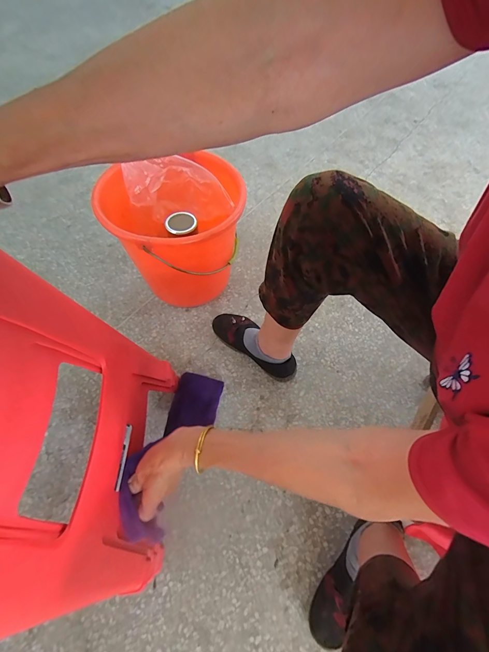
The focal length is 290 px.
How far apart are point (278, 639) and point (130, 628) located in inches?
9.92

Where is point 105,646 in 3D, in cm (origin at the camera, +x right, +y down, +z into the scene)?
(-23.1, 53.3, 49.0)

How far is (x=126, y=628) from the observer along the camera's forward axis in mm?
500

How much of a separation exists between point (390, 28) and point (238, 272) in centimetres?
71.5

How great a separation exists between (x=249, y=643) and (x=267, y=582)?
0.09 meters

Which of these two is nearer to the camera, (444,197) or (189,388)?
(189,388)

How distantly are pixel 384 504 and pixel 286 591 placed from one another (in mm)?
443

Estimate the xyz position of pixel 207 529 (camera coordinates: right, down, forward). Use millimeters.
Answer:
(-72, 394, 569)

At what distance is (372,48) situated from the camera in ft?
0.51

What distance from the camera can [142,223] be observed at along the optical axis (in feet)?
2.32

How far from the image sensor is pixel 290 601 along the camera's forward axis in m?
0.52

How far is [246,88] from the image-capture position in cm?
17.3

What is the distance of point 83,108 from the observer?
0.533ft

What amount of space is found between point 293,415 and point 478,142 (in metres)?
1.43

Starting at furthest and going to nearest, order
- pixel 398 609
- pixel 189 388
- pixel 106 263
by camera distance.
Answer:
pixel 106 263
pixel 189 388
pixel 398 609

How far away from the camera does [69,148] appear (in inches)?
6.77

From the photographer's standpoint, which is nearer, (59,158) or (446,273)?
(59,158)

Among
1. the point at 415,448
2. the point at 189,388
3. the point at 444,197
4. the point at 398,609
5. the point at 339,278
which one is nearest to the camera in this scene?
the point at 415,448

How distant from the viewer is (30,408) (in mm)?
239

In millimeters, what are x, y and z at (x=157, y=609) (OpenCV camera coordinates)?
(-152, 494, 513)

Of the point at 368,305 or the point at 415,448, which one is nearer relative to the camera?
the point at 415,448

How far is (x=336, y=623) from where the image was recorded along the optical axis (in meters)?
0.48

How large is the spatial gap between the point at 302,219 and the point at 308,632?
66.5 centimetres
